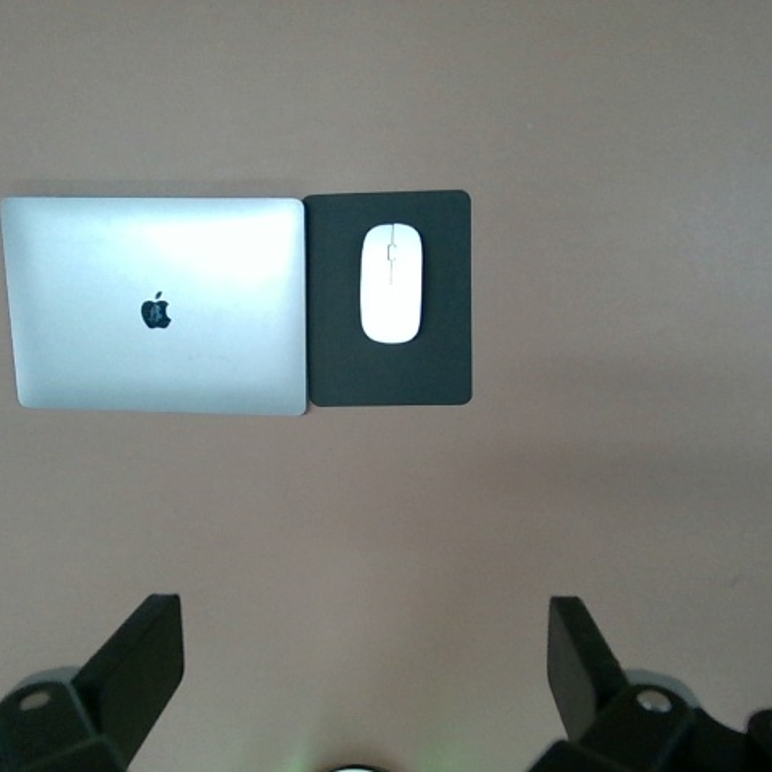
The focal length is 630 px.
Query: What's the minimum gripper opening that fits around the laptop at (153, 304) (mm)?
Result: 211 mm
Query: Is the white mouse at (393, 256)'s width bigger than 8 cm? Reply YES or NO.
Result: NO
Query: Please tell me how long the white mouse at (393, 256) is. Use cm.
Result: 11.3 cm
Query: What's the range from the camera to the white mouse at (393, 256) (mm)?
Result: 589 mm
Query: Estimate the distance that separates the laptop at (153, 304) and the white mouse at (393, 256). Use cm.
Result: 24.4 cm
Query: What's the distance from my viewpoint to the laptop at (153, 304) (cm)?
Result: 61.7 cm
